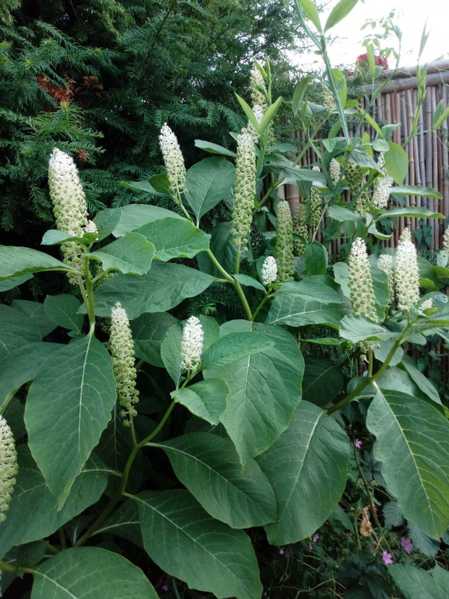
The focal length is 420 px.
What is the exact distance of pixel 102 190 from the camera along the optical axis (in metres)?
1.06

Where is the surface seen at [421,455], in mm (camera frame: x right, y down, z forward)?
(335, 265, 712)

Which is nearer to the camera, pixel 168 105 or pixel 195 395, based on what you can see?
pixel 195 395

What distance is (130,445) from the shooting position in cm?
88

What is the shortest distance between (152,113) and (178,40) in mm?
222

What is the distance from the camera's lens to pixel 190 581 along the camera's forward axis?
0.64 meters

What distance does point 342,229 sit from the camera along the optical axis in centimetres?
141

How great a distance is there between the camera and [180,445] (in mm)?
761

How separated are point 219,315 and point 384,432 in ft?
1.73

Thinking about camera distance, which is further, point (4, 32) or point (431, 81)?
point (431, 81)

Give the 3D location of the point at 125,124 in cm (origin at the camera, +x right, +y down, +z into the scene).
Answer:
(-27, -49, 116)

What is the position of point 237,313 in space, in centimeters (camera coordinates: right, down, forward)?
(4, 4, 121)

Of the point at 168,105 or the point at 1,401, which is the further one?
the point at 168,105

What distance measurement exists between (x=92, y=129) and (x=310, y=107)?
656mm

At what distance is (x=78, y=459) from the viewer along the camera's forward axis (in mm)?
560

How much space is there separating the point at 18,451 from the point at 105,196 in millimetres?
666

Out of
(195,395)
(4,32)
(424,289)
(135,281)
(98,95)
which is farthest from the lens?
(424,289)

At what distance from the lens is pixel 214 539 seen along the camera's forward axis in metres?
0.70

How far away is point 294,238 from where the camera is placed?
4.09 ft

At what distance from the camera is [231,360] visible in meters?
0.63

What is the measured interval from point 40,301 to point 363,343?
2.79 ft

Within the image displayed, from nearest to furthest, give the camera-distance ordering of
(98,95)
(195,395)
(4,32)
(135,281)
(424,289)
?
(195,395)
(135,281)
(4,32)
(98,95)
(424,289)

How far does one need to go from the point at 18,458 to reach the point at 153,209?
546mm
